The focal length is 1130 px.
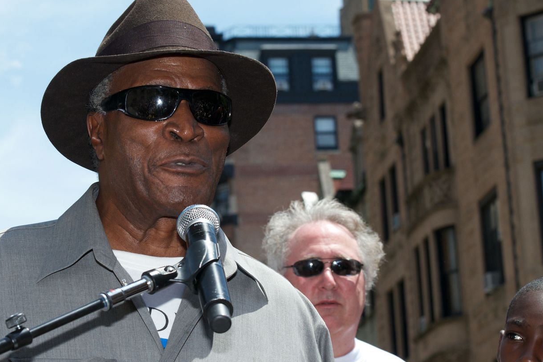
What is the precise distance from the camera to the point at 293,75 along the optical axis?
64856 millimetres

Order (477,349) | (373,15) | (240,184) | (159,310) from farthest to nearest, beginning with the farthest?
1. (240,184)
2. (373,15)
3. (477,349)
4. (159,310)

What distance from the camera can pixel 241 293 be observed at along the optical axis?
12.8ft

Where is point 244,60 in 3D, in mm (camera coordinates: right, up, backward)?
(-102, 449, -4233)

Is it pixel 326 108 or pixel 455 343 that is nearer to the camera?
pixel 455 343

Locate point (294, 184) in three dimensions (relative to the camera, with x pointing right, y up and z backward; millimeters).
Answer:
(1309, -176, -63923)

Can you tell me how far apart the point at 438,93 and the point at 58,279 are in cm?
2615

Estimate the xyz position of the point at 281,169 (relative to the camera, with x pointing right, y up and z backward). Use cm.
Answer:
(53, 62, -6393)

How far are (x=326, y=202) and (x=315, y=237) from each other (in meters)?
0.42

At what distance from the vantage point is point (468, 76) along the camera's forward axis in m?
27.1

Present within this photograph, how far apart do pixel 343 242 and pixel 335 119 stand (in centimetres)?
5901

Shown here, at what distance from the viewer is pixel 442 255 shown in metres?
28.9

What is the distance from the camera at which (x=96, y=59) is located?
4032mm

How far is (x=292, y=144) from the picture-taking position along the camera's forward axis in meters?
64.5

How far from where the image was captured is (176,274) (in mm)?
3086

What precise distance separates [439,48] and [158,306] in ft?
85.8

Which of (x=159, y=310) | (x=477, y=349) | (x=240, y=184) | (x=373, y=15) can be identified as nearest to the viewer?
(x=159, y=310)

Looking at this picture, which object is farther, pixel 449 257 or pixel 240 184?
pixel 240 184

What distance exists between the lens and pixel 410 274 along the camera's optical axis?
102 feet

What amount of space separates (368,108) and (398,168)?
4700mm

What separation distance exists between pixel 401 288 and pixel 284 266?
87.3 ft

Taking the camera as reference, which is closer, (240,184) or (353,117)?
(353,117)

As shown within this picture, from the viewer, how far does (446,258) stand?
94.2ft
